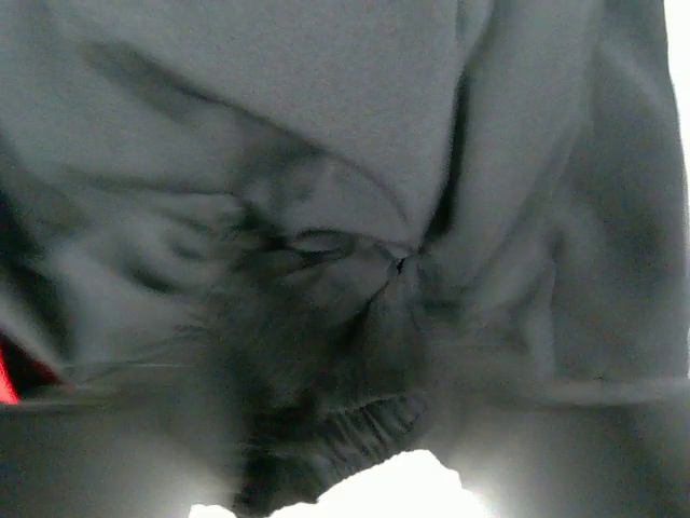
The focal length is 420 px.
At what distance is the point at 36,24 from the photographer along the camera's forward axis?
0.111m

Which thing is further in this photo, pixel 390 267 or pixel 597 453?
pixel 390 267

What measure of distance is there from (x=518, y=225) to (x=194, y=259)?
0.103 metres

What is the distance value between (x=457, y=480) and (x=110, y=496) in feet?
0.214

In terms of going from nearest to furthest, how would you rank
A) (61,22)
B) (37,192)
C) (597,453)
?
1. (597,453)
2. (61,22)
3. (37,192)

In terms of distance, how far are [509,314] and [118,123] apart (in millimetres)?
137

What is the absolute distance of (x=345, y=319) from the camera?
0.463 feet

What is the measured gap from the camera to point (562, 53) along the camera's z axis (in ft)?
0.375

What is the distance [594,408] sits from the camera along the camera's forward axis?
42 mm

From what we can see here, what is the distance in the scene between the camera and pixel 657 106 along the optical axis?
117 mm

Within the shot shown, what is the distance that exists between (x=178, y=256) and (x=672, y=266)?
153 millimetres

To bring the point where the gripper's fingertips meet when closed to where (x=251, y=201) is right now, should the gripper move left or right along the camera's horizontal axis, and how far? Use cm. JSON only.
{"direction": "left", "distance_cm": 2.4}

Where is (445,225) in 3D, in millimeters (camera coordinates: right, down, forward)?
(30, -12, 130)

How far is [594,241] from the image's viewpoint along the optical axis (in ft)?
0.440

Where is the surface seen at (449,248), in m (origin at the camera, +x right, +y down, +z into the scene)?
(0.031, -0.005, 0.131)

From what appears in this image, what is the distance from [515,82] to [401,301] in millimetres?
72

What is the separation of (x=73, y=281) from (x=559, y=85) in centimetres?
16.9

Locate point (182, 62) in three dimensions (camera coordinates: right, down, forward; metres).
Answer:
(-0.044, -0.054, 0.112)

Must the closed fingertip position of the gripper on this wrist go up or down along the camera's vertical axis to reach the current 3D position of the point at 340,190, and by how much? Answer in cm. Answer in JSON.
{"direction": "up", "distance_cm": 3.8}

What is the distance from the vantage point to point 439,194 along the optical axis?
0.126 metres

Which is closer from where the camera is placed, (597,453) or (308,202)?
(597,453)

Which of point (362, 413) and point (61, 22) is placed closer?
point (61, 22)

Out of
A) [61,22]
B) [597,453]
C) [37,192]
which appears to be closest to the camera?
[597,453]

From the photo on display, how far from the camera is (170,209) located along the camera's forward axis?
134 mm

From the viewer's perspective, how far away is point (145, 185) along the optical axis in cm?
13.1

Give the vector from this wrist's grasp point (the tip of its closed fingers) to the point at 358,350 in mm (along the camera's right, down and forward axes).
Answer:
(9, 12, -7)

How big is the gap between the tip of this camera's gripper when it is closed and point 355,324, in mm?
12
